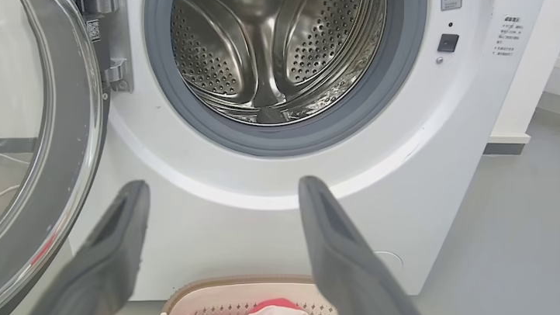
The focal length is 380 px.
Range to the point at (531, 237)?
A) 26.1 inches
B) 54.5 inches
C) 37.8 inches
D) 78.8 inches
C
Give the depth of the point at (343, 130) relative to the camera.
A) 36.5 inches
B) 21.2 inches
B
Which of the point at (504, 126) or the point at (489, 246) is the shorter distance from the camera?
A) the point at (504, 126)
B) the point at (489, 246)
B
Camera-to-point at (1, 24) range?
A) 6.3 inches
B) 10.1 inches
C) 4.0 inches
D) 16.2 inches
B
